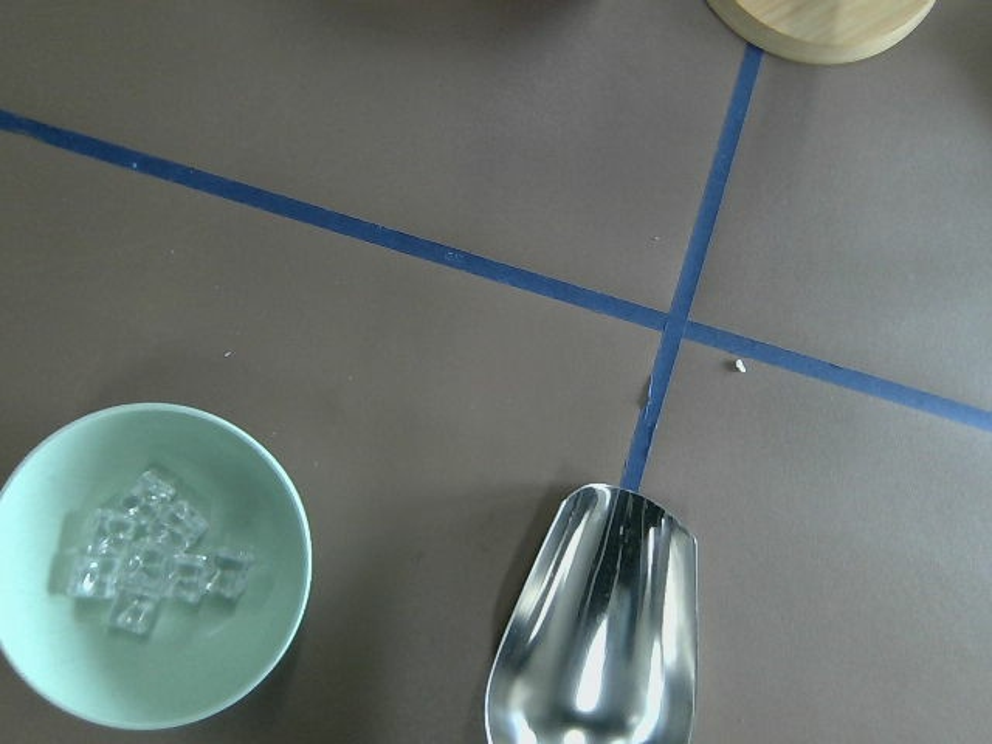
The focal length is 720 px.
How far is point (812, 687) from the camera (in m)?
0.37
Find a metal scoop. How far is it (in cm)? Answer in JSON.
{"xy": [594, 667], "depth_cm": 33.7}
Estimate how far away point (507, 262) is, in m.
0.37
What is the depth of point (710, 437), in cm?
37.2
